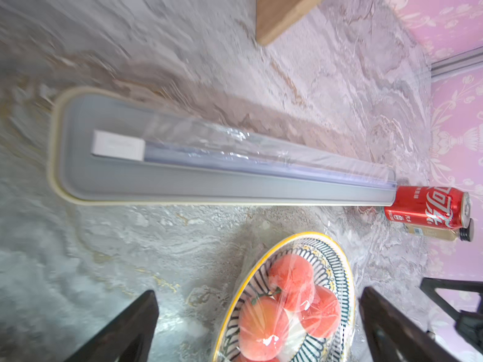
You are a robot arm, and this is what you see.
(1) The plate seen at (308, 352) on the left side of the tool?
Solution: No.
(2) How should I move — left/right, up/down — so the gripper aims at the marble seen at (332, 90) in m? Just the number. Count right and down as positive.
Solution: [+0.110, -0.062]
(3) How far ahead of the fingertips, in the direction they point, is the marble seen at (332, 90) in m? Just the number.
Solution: 0.273
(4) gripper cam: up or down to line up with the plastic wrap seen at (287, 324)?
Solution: down
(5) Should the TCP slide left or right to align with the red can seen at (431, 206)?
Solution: right
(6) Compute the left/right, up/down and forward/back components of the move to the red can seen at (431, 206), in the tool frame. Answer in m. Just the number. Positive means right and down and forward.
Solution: [+0.277, +0.098, +0.219]
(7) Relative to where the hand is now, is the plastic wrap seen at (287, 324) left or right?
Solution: right
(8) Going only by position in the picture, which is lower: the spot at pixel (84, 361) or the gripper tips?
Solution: The spot at pixel (84, 361).
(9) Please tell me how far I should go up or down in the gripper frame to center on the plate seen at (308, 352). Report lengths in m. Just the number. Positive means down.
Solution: +0.220
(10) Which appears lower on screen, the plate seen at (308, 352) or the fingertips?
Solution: The plate seen at (308, 352).
